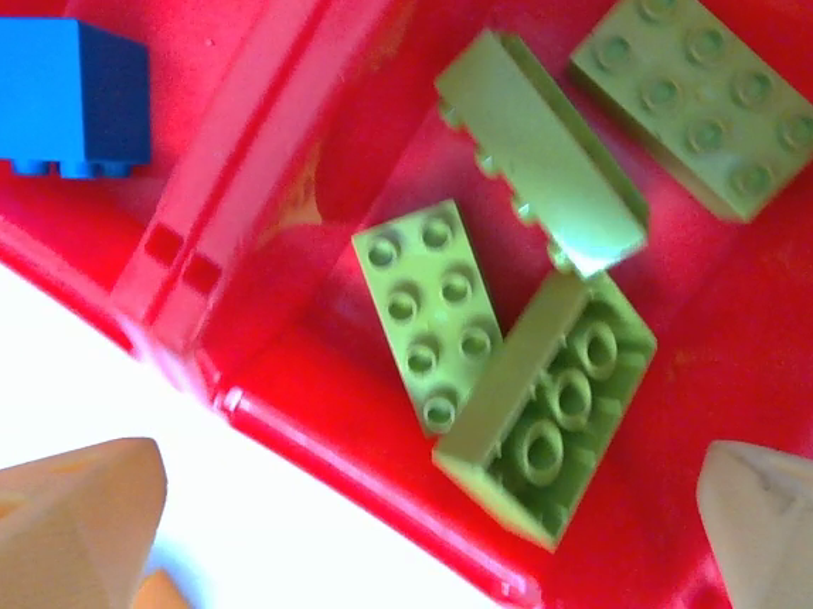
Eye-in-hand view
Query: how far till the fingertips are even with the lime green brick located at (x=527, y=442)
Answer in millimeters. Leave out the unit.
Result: 35
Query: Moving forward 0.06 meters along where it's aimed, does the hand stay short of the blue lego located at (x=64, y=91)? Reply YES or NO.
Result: YES
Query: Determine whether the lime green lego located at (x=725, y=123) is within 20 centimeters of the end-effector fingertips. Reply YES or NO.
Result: YES
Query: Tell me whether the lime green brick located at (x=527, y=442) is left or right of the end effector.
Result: right
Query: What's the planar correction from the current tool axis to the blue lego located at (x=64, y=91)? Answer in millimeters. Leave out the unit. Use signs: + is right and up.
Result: -103, 47
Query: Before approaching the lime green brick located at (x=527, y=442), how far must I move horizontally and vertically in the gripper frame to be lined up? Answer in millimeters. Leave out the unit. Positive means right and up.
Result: 24, -27
